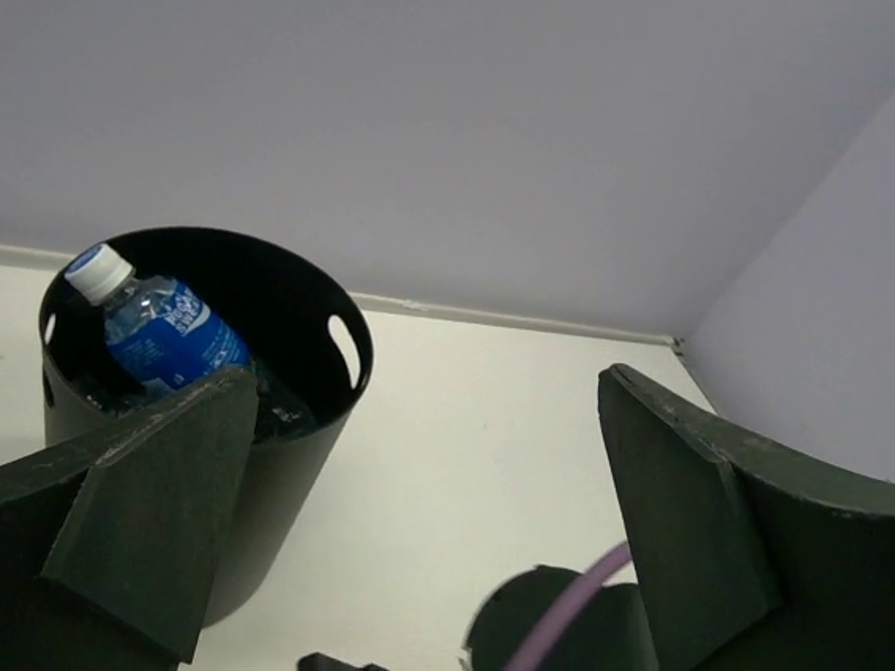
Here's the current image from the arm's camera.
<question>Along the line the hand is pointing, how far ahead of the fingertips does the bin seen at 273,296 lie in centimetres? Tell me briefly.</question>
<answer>The bin seen at 273,296 is 21.9 cm ahead.</answer>
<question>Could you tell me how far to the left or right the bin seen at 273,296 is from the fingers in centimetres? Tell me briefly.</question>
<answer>Best guess: 12.9 cm to the left.</answer>
